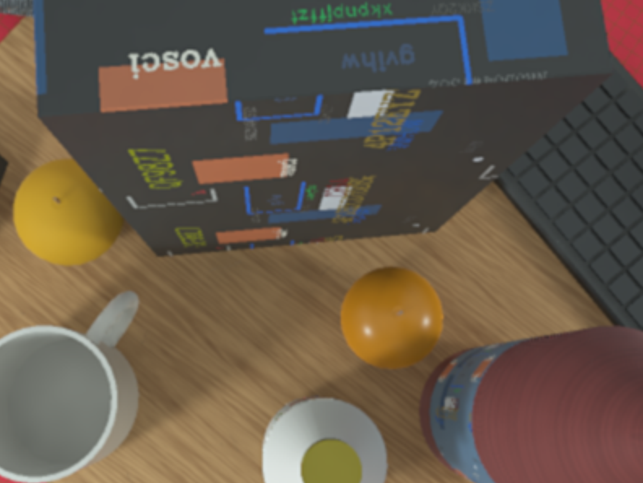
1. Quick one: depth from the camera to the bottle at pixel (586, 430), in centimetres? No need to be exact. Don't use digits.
thirty-four centimetres
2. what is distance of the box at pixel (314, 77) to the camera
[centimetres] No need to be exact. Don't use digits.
twenty-nine centimetres
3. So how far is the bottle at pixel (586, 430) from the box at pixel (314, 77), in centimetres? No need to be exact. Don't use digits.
seventeen centimetres
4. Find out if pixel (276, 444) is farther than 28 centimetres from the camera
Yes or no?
yes
